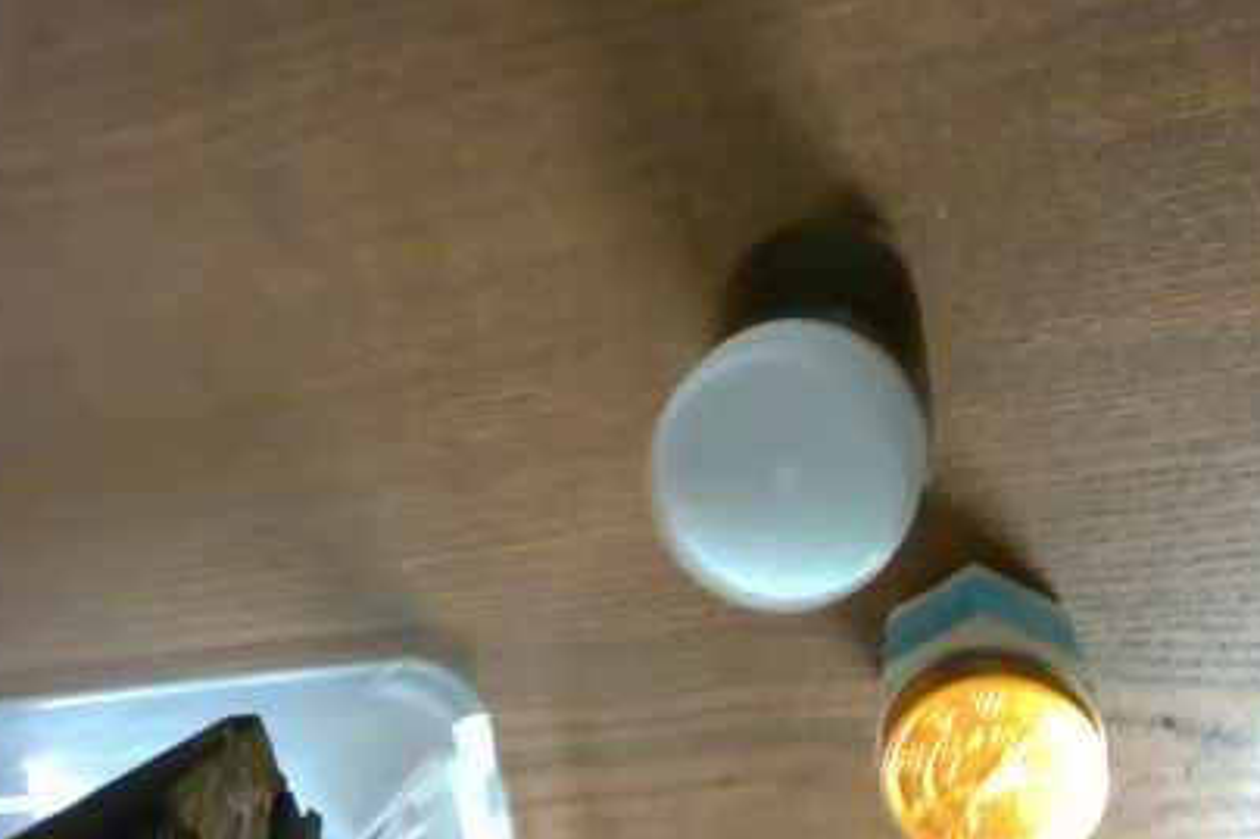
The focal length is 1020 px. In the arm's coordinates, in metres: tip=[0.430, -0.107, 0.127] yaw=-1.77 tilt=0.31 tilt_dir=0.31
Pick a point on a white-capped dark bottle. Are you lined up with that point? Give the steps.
White-capped dark bottle: pixel (793, 456)
Spot straight below the gripper: (837, 463)
Offset right in the image ~ 0.003 m
Offset up in the image ~ 0.026 m
Image right, in the arm's axes = (cos(yaw), sin(yaw)) = (cos(-1.77), sin(-1.77)) = (-0.198, -0.980)
Image up, in the arm's axes = (-sin(yaw), cos(yaw)) = (0.980, -0.198)
Move = offset right * image right + offset up * image up = 0.003 * (-0.198, -0.980) + 0.026 * (0.980, -0.198) = (0.025, -0.008) m
Target = tip + move = (0.430, -0.107) + (0.025, -0.008) = (0.455, -0.115) m
Length of the move = sqrt(0.025**2 + (-0.008)**2) = 0.026 m
Lined up (within 0.02 m)? 0.026 >= 0.02, so no
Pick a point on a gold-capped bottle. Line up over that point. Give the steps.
Gold-capped bottle: pixel (993, 750)
Spot straight below the gripper: (837, 463)
Offset right in the image ~ 0.031 m
Offset up in the image ~ -0.039 m
Image right, in the arm's axes = (cos(yaw), sin(yaw)) = (cos(-1.77), sin(-1.77)) = (-0.198, -0.980)
Image up, in the arm's axes = (-sin(yaw), cos(yaw)) = (0.980, -0.198)
Move = offset right * image right + offset up * image up = 0.031 * (-0.198, -0.980) + (-0.039) * (0.980, -0.198) = (-0.044, -0.023) m
Target = tip + move = (0.430, -0.107) + (-0.044, -0.023) = (0.386, -0.130) m
Length of the move = sqrt((-0.044)**2 + (-0.023)**2) = 0.050 m
Already lined up (within 0.02 m)? 0.050 >= 0.02, so no
